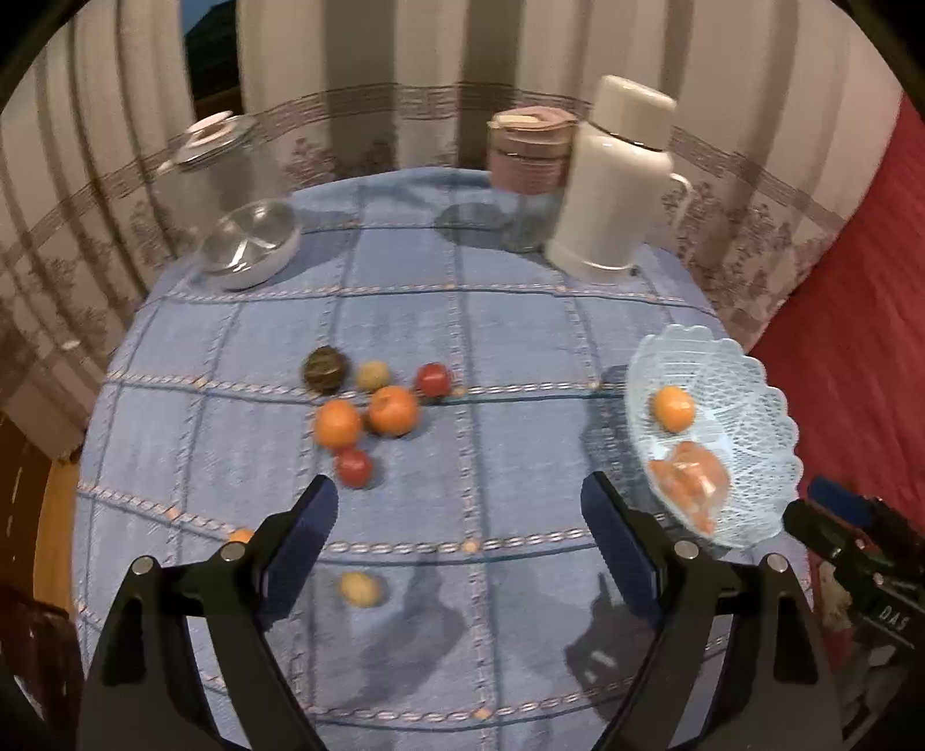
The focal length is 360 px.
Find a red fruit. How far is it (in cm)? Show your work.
Location: (432, 379)
Endpoints: (414, 381), (452, 381)
Apparent size = 452 - 414 = 38 px
True size: about 3.1 cm
Depth = focal length * true size / apparent size = 360 * 3.1 / 38 = 29.4 cm
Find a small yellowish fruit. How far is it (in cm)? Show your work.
Location: (372, 376)
Endpoints: (355, 382), (390, 370)
Apparent size = sqrt((390 - 355)^2 + (382 - 370)^2) = 37 px
True size: about 3.1 cm
Depth = focal length * true size / apparent size = 360 * 3.1 / 37 = 30.2 cm
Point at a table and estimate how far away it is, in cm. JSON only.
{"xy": [521, 347], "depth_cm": 33.4}
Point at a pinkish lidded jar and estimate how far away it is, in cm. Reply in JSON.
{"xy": [529, 156], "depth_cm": 30.3}
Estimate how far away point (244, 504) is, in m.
0.235
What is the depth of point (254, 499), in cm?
23.8
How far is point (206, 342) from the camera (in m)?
0.313
